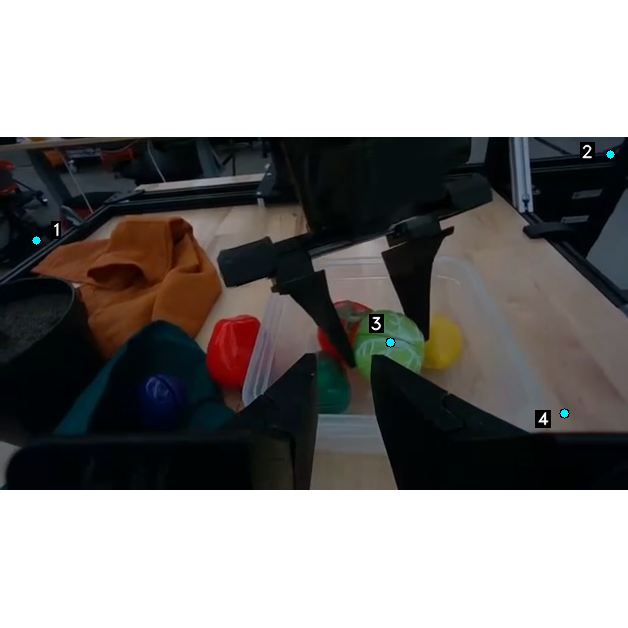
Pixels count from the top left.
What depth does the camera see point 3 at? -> 20.8 centimeters.
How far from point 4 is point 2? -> 58.1 centimeters.
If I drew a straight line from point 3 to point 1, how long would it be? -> 360.5 centimeters.
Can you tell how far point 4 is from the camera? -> 23.2 centimeters.
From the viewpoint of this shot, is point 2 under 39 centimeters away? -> No.
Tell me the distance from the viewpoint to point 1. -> 273.6 centimeters.
